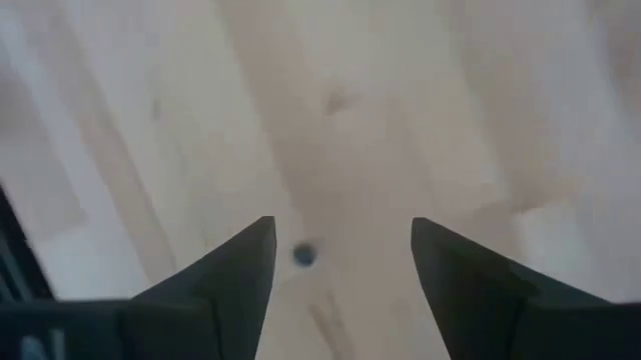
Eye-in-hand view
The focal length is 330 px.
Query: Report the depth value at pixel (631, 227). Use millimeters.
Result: Maybe 217 millimeters.
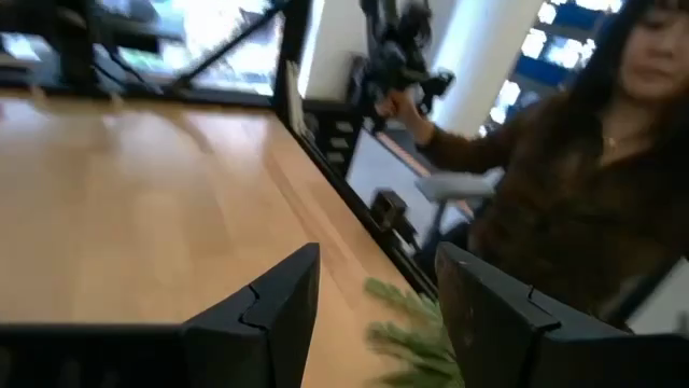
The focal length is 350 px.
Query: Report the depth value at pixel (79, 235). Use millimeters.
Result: Maybe 348 millimeters.
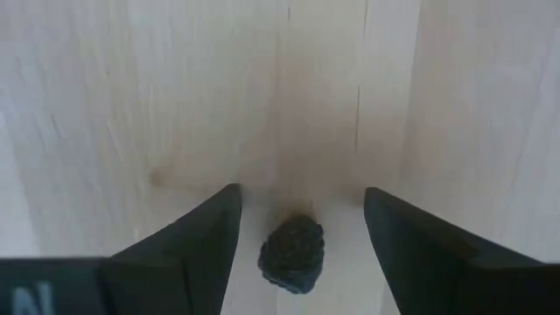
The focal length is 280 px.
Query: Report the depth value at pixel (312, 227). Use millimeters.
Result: Maybe 97 millimeters.
